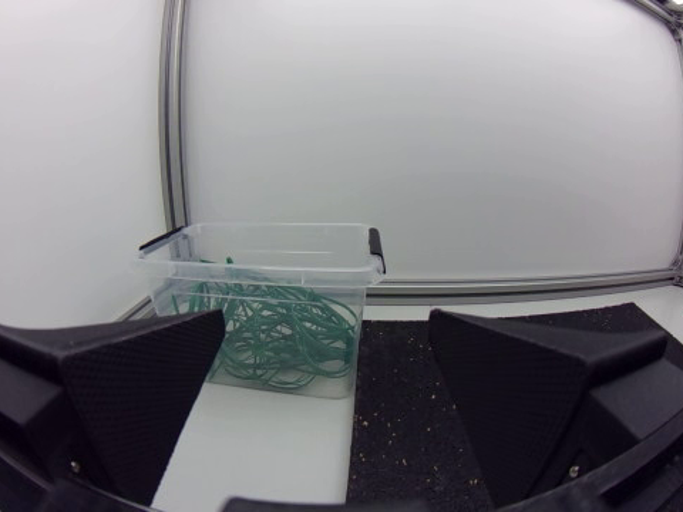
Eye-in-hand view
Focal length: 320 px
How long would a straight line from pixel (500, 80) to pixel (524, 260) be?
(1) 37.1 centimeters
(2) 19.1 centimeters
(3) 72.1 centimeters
(1) 37.1 centimeters
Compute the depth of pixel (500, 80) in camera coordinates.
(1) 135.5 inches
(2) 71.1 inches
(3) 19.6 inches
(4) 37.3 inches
(3) 19.6 inches
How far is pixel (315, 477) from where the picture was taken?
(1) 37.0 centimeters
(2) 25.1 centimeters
(2) 25.1 centimeters
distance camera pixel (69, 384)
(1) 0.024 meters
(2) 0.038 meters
(2) 0.038 meters
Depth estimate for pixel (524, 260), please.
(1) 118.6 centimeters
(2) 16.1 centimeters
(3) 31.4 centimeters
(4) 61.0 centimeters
(4) 61.0 centimeters
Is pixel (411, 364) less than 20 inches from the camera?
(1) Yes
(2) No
(1) Yes
